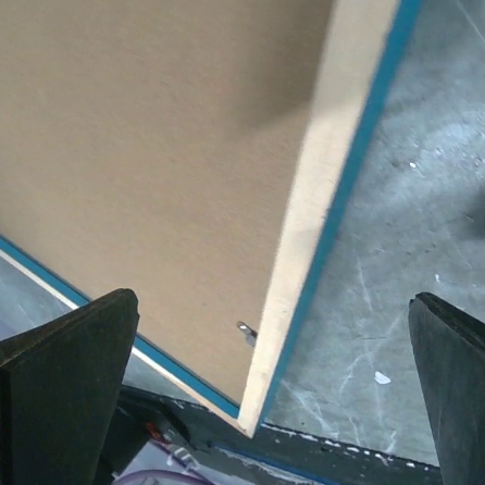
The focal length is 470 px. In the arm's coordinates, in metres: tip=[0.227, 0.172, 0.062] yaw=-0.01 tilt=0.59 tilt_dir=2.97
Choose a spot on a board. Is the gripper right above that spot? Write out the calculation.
Board: pixel (131, 113)
Spot straight below the gripper: (349, 212)
Error right in the image ≈ -0.106 m
Error up in the image ≈ 0.013 m
Image right, in the arm's axes = (cos(yaw), sin(yaw)) = (cos(-0.01), sin(-0.01)) = (1.000, -0.010)
Image up, in the arm's axes = (-sin(yaw), cos(yaw)) = (0.010, 1.000)
Move = error right · image right + error up · image up = -0.106 · (1.000, -0.010) + 0.013 · (0.010, 1.000) = (-0.106, 0.014) m
Goal = tip + move = (0.227, 0.172) + (-0.106, 0.014) = (0.121, 0.186) m
Distance to move = √((-0.106)² + 0.014²) = 0.107 m
Lined up (within 0.02 m)? 0.107 ≥ 0.02, so no
